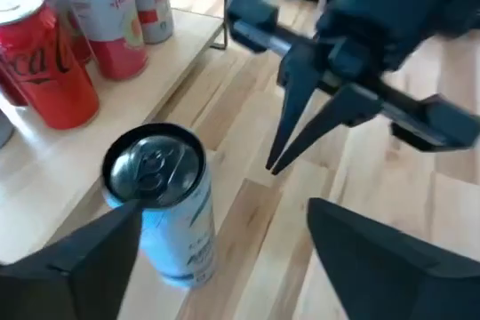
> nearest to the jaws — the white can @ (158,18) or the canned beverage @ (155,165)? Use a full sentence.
Between the white can @ (158,18) and the canned beverage @ (155,165), my fingertips are closest to the canned beverage.
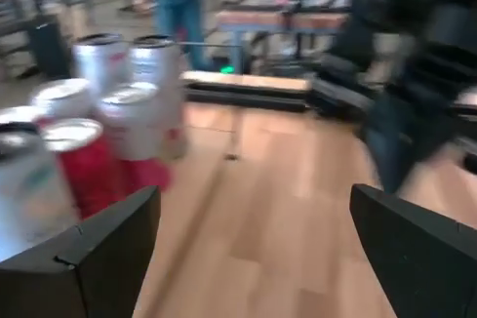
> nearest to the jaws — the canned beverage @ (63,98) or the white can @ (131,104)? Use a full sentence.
Between the canned beverage @ (63,98) and the white can @ (131,104), my fingertips are closest to the white can.
